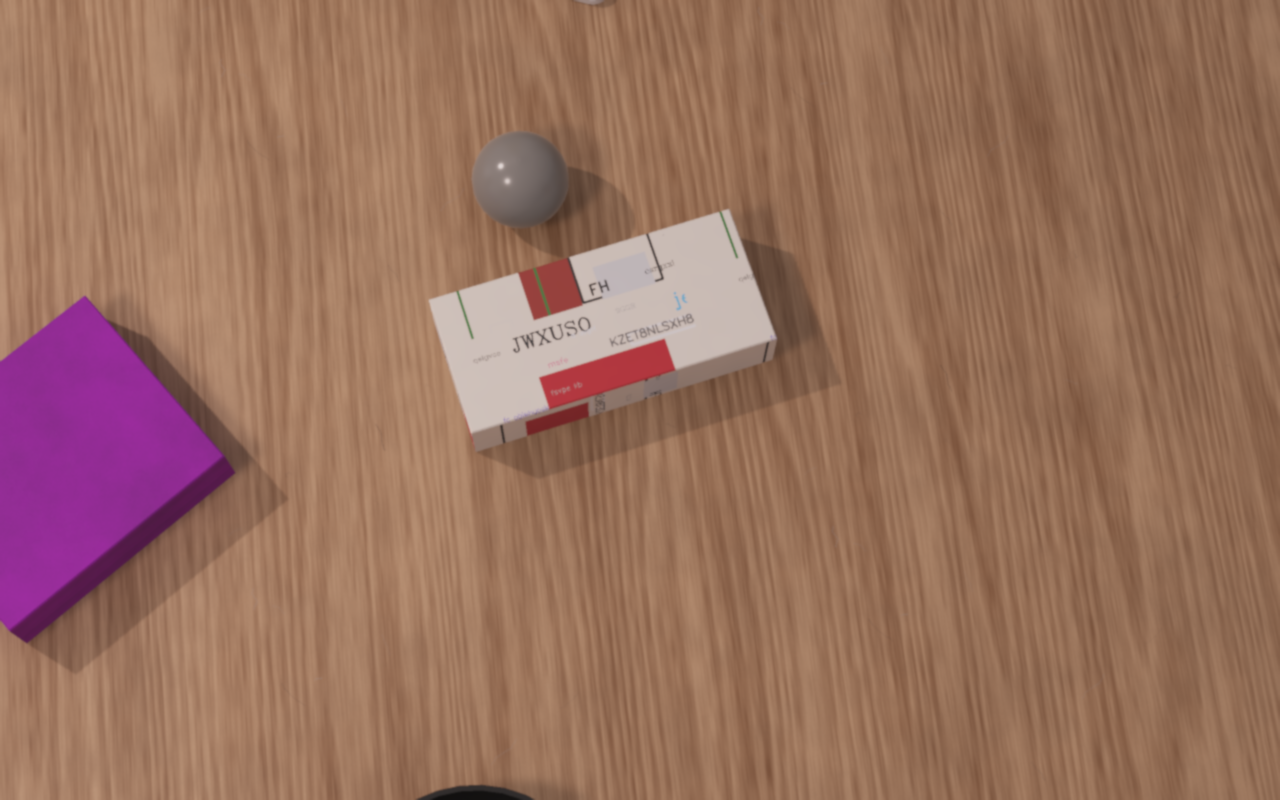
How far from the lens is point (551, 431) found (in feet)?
4.03

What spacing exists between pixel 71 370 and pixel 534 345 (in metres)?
0.26

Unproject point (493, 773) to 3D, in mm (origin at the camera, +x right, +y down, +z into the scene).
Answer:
(-81, 205, 1169)

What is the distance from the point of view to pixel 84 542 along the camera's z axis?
1166mm

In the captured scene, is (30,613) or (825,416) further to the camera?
(825,416)

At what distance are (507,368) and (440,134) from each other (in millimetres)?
172

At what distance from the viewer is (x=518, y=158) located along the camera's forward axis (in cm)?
121.5

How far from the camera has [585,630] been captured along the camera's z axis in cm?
119.3

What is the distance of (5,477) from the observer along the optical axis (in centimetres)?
117.7

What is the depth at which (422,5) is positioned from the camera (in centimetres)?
130.6

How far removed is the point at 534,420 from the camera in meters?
1.20

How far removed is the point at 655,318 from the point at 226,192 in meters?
0.27

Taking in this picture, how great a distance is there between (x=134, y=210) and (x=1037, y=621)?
0.58 metres

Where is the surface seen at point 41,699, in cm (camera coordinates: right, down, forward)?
(-33.2, 16.6, 117.8)

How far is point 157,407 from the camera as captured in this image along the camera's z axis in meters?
1.19

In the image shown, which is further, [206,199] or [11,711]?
[206,199]

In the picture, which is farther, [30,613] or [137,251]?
[137,251]
